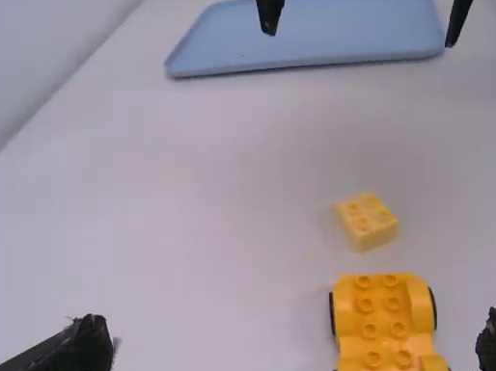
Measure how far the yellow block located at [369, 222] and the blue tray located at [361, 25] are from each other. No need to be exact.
38 cm
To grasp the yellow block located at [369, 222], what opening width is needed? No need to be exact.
3 cm
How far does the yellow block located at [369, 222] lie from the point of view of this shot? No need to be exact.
27 cm
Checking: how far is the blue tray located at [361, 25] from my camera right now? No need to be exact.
54 cm
